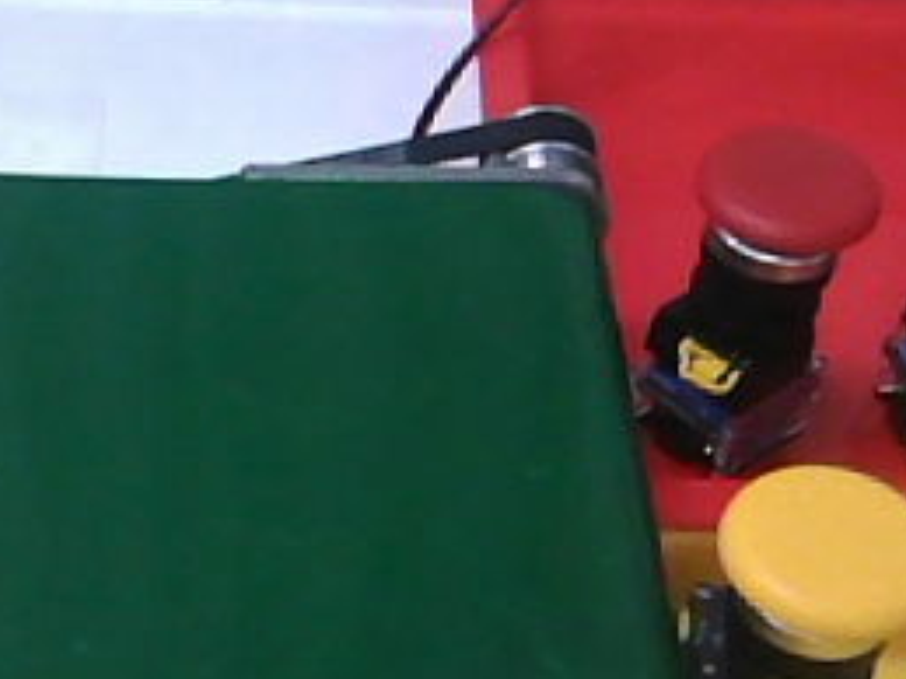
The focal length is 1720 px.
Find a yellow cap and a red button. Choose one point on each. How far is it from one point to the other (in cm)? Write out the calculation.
Yellow cap: pixel (837, 561), depth ≈ 29.7 cm
Red button: pixel (781, 187), depth ≈ 36.0 cm
Offset in the image plane ≈ 7.6 cm
Depth offset = 36.0 − 29.7 = 6.3 cm
Total distance = √(offset in the image plane² + depth offset²) = √(7.6² + 6.3²) = 9.9 cm
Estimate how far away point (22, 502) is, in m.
0.308
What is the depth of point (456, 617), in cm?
29.6
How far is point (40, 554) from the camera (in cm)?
30.1
